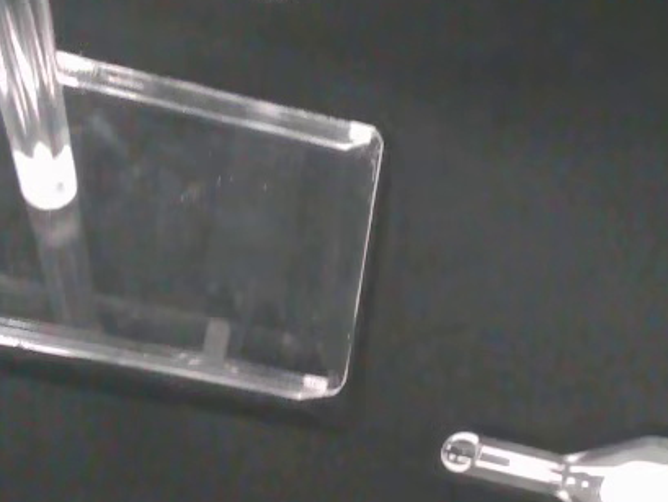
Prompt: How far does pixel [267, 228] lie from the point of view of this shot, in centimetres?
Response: It's roughly 32.3 cm from the lens.

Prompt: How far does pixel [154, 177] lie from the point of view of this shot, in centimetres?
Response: It's roughly 32.4 cm from the lens.

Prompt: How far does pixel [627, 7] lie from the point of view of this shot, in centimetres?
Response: It's roughly 38.8 cm from the lens.

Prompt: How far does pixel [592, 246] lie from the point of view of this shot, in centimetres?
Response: It's roughly 34.1 cm from the lens.

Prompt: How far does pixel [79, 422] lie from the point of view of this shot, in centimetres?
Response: It's roughly 28.9 cm from the lens.

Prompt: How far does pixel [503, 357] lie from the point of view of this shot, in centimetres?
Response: It's roughly 31.9 cm from the lens.

